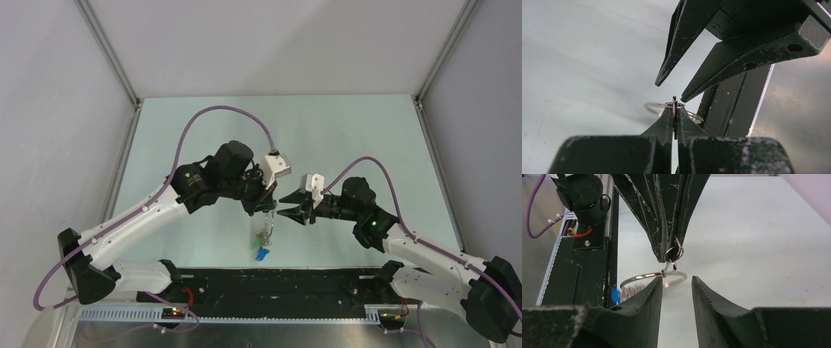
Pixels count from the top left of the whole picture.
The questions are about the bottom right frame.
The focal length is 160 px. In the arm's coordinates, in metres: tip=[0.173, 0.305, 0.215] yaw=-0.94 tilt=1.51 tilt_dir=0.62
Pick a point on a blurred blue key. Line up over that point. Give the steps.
Blurred blue key: at (615, 295)
Going straight down, the gripper lands at: (667, 328)
Offset right in the image: about -0.117 m
Offset up in the image: about 0.066 m
Image right, in the arm's axes = (cos(yaw), sin(yaw)) = (cos(-0.94), sin(-0.94)) = (0.590, -0.808)
Image up, in the arm's axes = (-sin(yaw), cos(yaw)) = (0.808, 0.590)
Move = offset right * image right + offset up * image up = -0.117 * (0.590, -0.808) + 0.066 * (0.808, 0.590) = (-0.016, 0.133) m
New position = tip + move = (0.173, 0.305) + (-0.016, 0.133) = (0.157, 0.438) m
Distance to move = sqrt((-0.016)^2 + 0.133^2) = 0.134 m
Lined up already (within 0.02 m)? 0.134 >= 0.02, so no
